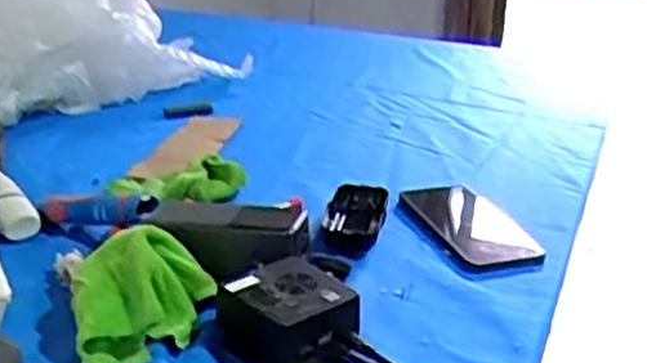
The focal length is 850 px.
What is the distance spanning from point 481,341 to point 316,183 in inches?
12.18

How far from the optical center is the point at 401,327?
0.63m

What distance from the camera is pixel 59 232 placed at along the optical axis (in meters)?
0.77

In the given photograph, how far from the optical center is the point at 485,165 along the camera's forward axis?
951mm

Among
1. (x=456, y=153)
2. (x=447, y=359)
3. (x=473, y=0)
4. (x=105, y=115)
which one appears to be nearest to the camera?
(x=447, y=359)

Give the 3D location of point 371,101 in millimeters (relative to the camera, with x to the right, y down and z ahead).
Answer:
(66, -109, 1153)

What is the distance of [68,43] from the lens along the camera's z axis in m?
1.03

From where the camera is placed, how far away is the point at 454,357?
60.4 centimetres

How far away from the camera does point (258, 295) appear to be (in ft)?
1.93

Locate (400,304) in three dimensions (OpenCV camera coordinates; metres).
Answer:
(0.060, 0.097, 0.666)

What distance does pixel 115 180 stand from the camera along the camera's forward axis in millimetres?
860

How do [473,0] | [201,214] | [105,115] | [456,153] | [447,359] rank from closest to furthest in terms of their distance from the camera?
[447,359], [201,214], [456,153], [105,115], [473,0]

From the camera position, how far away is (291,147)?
3.264 ft

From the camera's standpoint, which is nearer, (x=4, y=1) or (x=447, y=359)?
(x=447, y=359)

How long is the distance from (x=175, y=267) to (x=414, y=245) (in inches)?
8.95

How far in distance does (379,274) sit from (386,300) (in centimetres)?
3.9

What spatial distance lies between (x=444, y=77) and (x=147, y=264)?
30.76 inches

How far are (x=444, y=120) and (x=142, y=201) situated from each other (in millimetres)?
490

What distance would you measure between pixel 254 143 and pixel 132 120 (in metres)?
0.18

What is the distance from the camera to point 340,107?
1.13 metres

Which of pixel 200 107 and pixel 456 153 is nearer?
pixel 456 153

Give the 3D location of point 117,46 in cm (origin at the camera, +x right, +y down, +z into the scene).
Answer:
(-25.5, -16.7, 106.8)

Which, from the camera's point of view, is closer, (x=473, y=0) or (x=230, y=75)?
(x=230, y=75)
